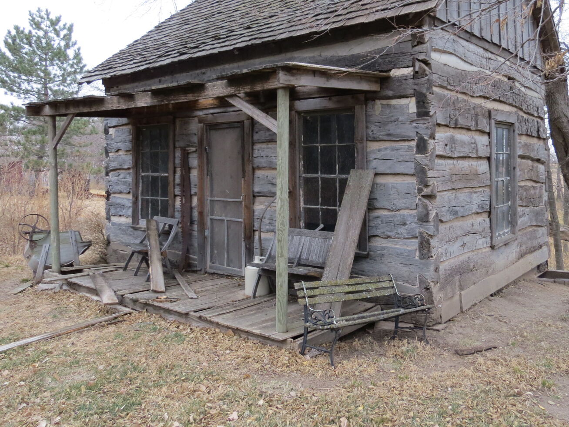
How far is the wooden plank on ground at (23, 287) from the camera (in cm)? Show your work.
Endpoints: (11, 294), (33, 281)
Physical size ~ 36.7 cm
Size in pixels = sqrt((33 - 11)**2 + (294 - 281)**2) = 26 px
Focal length ~ 480 px
Distance = focal length * physical size / size in pixels = 480 * 36.7 / 26 = 677.5 cm
